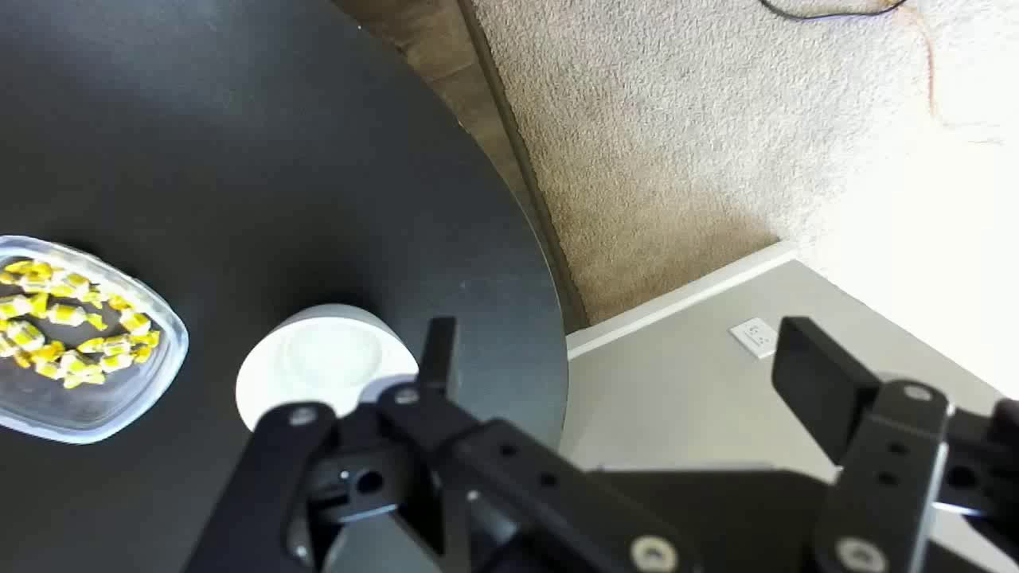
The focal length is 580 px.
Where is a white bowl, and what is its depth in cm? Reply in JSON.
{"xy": [334, 351], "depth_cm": 61.0}
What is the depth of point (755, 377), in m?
1.081
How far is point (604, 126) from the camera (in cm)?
115.7
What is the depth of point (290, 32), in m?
0.468
